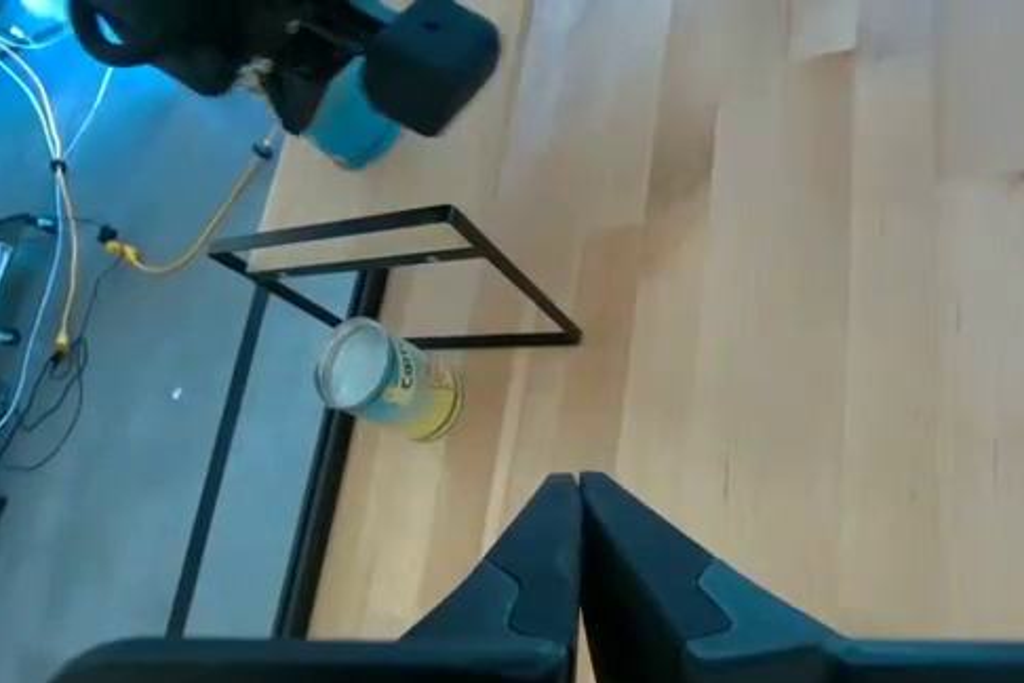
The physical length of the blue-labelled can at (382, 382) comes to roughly eleven centimetres.
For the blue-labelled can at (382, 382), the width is six centimetres.
